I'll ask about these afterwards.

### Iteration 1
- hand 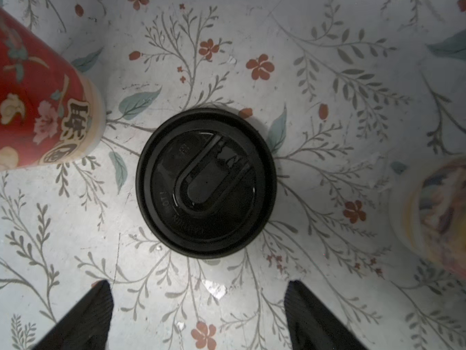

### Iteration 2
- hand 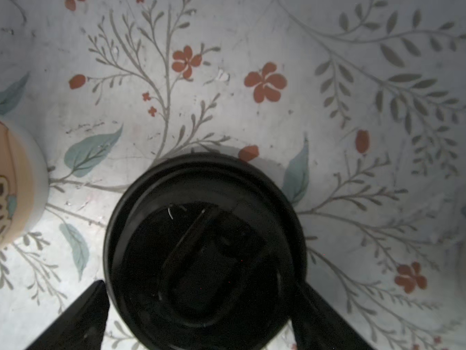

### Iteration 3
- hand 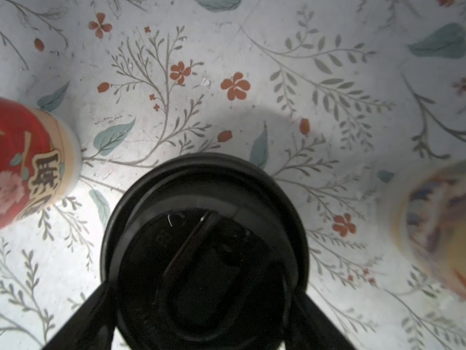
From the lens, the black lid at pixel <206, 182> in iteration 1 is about 0.134 m away.
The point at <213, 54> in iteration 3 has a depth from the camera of 0.141 m.
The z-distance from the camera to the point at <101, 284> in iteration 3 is 0.086 m.
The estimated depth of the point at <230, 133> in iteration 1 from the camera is 0.138 m.
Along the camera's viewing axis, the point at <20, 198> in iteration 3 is 0.093 m out.
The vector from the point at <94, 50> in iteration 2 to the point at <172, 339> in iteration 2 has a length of 0.119 m.
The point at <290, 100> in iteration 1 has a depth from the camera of 0.156 m.
